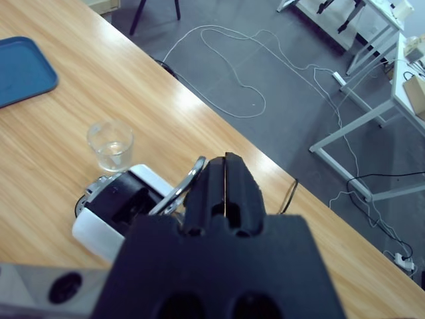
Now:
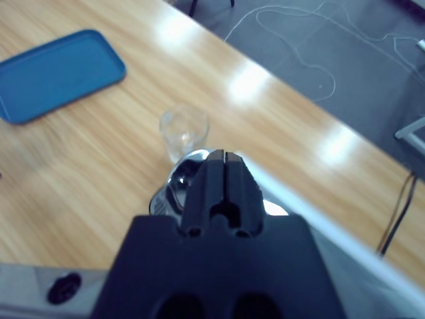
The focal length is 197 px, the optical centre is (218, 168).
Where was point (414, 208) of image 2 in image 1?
[296, 204]
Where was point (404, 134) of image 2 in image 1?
[316, 148]
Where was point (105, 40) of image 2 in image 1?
[38, 50]
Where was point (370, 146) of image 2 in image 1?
[269, 159]
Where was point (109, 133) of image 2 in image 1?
[37, 139]
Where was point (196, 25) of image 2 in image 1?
[132, 44]
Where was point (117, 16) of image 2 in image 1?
[53, 26]
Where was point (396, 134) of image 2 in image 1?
[310, 148]
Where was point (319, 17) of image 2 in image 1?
[255, 43]
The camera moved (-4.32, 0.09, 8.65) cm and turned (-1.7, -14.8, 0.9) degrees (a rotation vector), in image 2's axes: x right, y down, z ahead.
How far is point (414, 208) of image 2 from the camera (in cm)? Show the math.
Same point in image 1: (296, 204)
Lens distortion: too large to triangulate
Estimated depth ≈ 38.2 cm
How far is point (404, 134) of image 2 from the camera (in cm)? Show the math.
Same point in image 1: (316, 148)
Lens distortion: too large to triangulate
Estimated depth ≈ 138.0 cm
